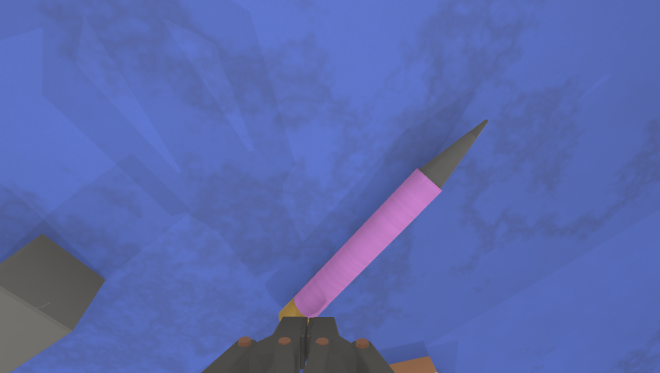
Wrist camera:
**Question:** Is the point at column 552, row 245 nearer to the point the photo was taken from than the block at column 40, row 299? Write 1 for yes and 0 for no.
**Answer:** 0

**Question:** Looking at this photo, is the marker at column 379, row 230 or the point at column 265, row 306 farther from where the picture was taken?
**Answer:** The point at column 265, row 306.

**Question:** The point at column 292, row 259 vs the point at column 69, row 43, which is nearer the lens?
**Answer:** The point at column 69, row 43.

